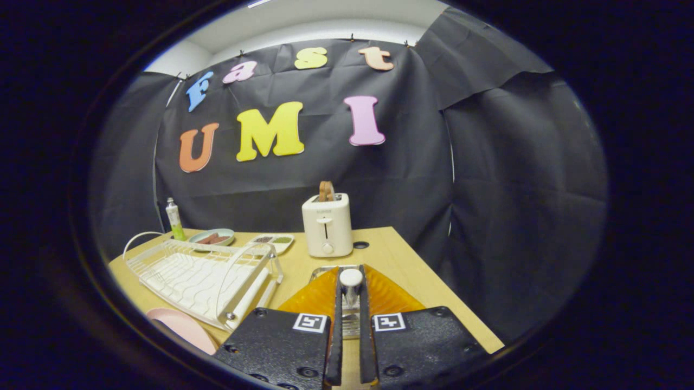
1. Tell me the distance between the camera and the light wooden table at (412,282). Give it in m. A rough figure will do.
0.29 m
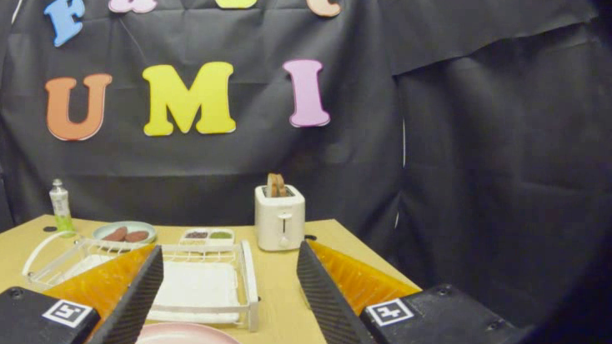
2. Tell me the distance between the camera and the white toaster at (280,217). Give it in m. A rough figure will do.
0.69 m
